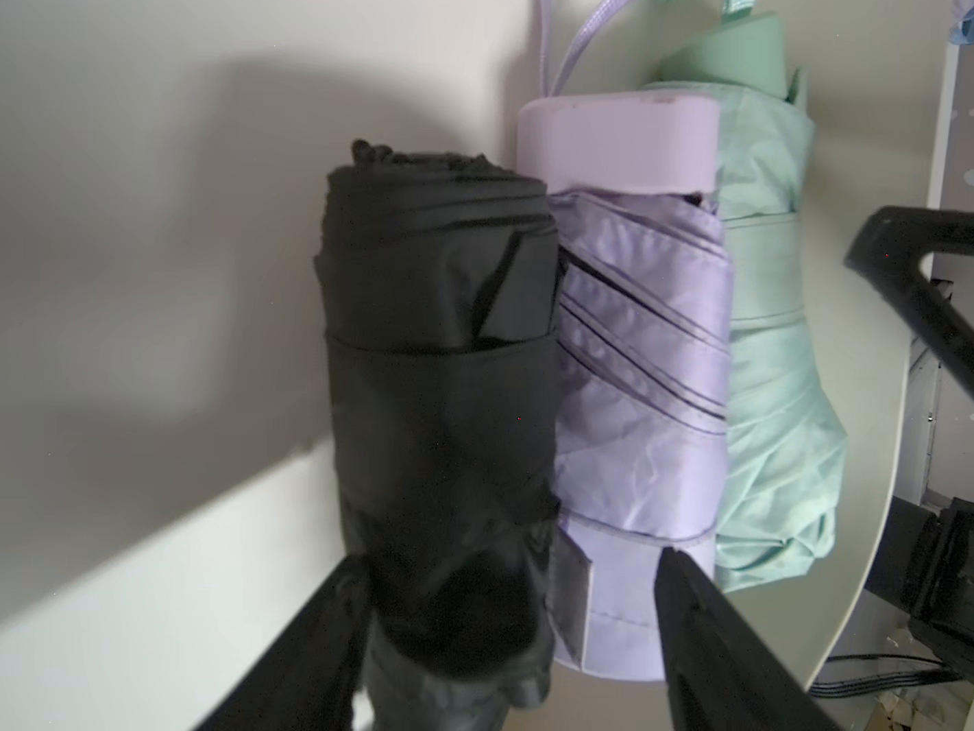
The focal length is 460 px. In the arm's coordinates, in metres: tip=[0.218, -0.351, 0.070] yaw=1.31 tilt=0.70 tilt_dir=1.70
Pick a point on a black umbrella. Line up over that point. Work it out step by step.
Black umbrella: at (438, 335)
Going straight down, the gripper lands at: (410, 461)
Gap right in the picture ≈ -0.015 m, ignoring height (the point only appears right of the landing spot because of the viewpoint)
Gap up in the picture ≈ 0.050 m
Picture right, in the arm's axes = (cos(yaw), sin(yaw)) = (cos(1.31), sin(1.31)) = (0.258, 0.966)
Picture up, in the arm's axes = (-sin(yaw), cos(yaw)) = (-0.966, 0.258)
Move = gap right × picture right + gap up × picture up = -0.015 × (0.258, 0.966) + 0.050 × (-0.966, 0.258) = (-0.052, -0.002) m
Target = tip + move = (0.218, -0.351) + (-0.052, -0.002) = (0.166, -0.353) m
Length of the move = √((-0.052)² + (-0.002)²) = 0.052 m
Lined up to begin with (within 0.02 m)? 0.052 ≥ 0.02, so no
